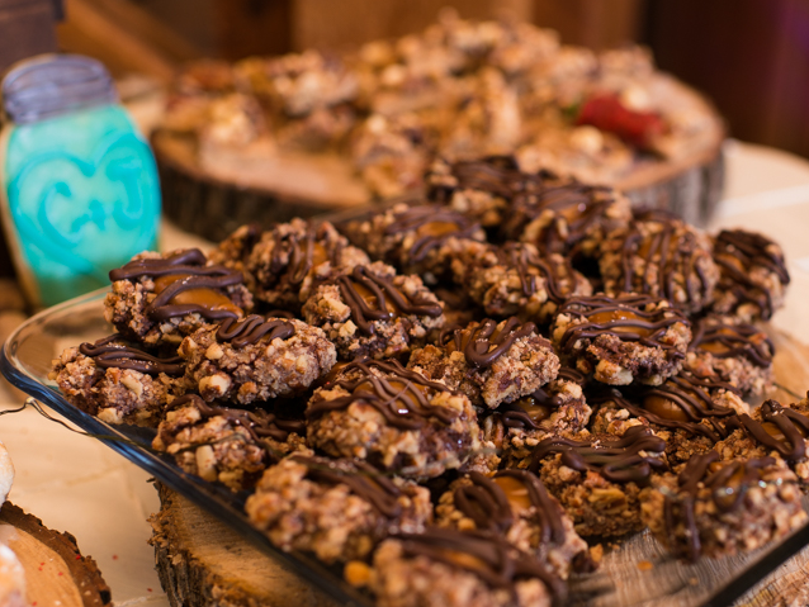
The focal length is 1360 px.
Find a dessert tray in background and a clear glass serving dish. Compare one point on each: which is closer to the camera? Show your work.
Dessert tray in background: at (430, 115), depth ≈ 67.2 cm
Clear glass serving dish: at (624, 593), depth ≈ 36.4 cm
Depths: 36.4 < 67.2
Answer: clear glass serving dish
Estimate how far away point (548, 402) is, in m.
0.408
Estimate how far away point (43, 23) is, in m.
0.528
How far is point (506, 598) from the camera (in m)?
0.337
